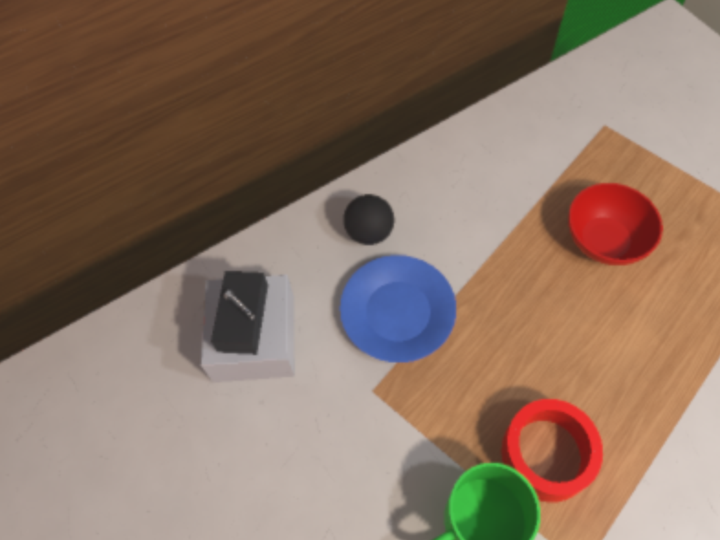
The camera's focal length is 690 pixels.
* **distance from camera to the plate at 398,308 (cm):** 86.3
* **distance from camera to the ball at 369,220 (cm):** 85.5
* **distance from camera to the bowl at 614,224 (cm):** 90.4
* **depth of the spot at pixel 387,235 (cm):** 87.7
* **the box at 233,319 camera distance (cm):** 76.2
